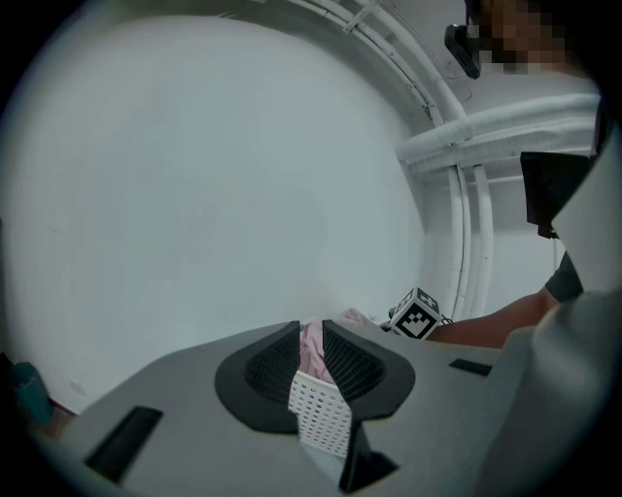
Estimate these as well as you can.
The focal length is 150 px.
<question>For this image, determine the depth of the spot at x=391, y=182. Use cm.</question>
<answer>81.5 cm, roughly.</answer>
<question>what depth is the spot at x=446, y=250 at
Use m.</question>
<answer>0.955 m or so.</answer>
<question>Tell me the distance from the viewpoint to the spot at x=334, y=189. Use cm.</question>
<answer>Estimated at 59.0 cm.</answer>
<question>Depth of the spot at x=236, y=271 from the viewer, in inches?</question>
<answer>Close to 16.2 in.</answer>
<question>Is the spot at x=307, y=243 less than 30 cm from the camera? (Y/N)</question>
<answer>N</answer>
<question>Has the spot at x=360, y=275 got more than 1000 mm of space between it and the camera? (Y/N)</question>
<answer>N</answer>
